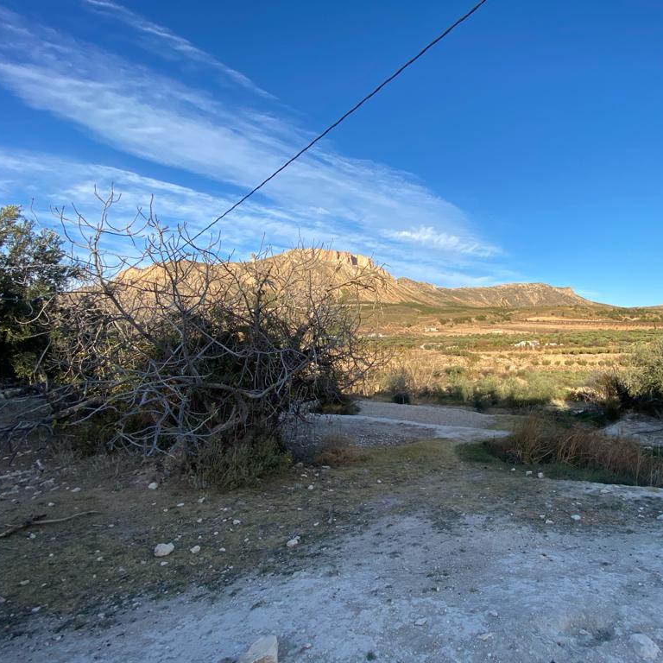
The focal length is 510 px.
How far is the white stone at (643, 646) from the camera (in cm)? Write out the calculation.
Edges: (631, 634), (656, 660)
Actual size ≈ 19.7 cm
Apparent size = √((656 − 631)² + (660 − 634)²) = 36 px
Depth = focal length × actual size ÷ apparent size = 510 × 19.7 ÷ 36 = 279.1 cm
